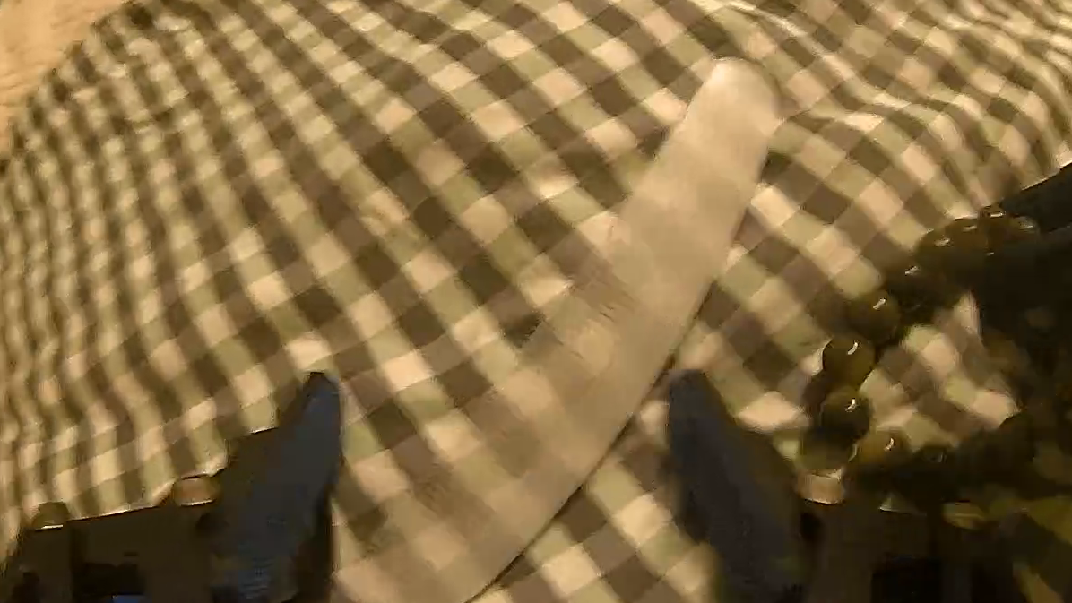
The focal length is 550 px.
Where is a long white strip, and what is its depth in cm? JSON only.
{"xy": [592, 366], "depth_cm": 11.0}
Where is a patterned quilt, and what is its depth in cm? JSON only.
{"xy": [378, 115], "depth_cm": 15.1}
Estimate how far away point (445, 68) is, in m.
0.153
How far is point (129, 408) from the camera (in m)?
0.127
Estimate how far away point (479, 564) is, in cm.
9.5
